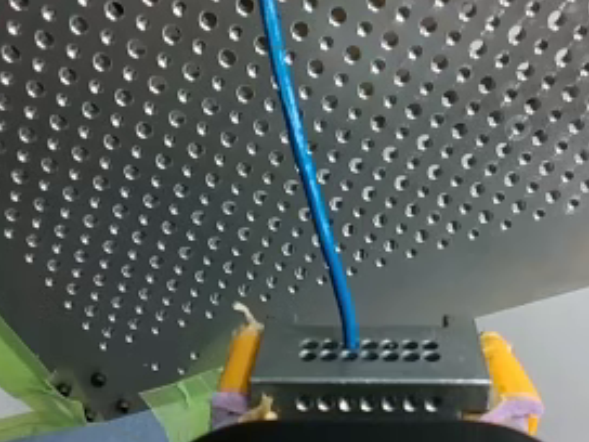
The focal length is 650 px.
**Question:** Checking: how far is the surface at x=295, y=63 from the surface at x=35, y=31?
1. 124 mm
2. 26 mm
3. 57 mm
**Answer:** 1

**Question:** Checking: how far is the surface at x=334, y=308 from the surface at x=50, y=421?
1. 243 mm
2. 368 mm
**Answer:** 1

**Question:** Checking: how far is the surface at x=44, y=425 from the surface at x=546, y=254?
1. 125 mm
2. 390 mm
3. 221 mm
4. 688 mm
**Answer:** 2

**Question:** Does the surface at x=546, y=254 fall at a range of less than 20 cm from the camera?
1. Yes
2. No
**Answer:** 2

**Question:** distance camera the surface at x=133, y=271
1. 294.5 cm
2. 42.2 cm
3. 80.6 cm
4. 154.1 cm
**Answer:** 2

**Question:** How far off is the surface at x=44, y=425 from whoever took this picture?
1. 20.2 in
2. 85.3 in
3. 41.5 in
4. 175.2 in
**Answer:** 1

